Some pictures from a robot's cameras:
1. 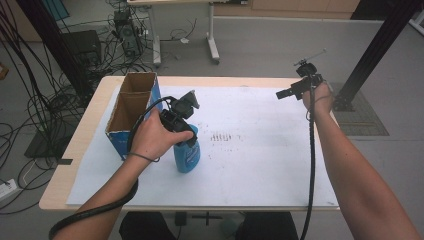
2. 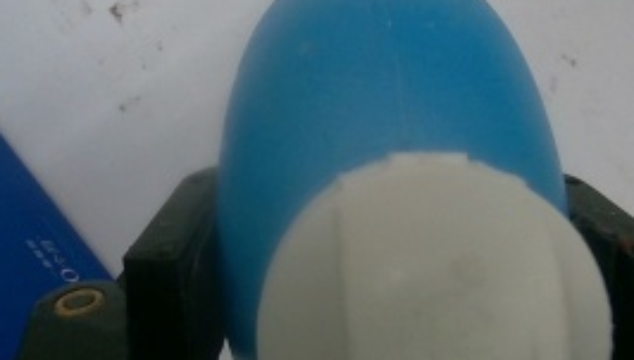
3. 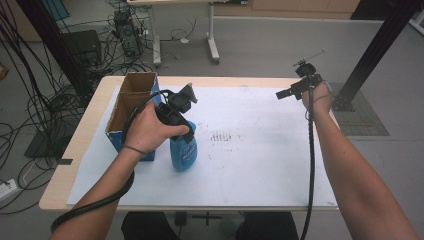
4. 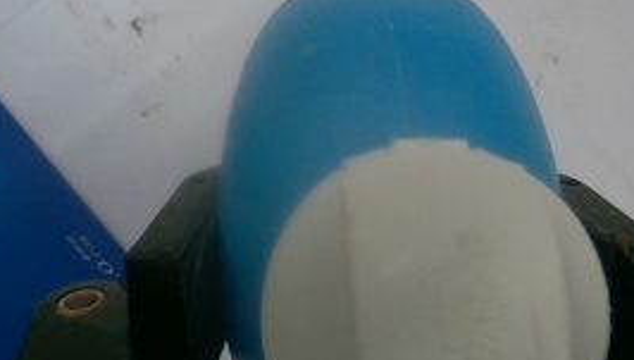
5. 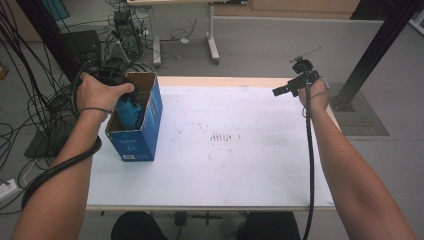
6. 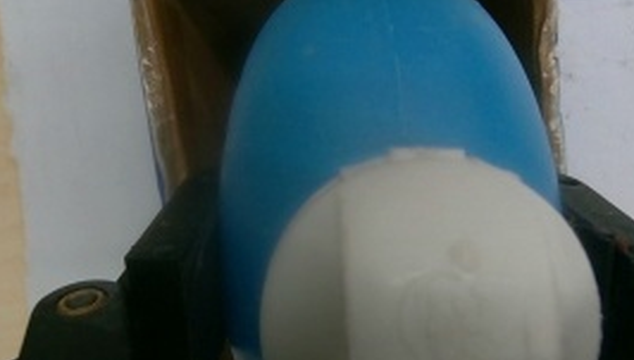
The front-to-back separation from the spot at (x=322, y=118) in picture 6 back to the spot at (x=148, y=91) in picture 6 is 5.1 cm.
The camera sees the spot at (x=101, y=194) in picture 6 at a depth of 29.7 cm.
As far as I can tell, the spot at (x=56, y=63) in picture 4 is 25.2 cm from the camera.
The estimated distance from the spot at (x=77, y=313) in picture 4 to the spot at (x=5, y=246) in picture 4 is 13.9 cm.
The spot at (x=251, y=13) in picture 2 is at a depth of 23.0 cm.
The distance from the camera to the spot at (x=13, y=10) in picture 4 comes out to 25.0 cm.
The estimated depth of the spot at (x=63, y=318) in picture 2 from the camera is 6.7 cm.
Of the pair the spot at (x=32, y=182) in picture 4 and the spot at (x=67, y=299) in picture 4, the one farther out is the spot at (x=32, y=182) in picture 4.
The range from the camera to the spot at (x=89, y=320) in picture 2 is 6.7 cm.
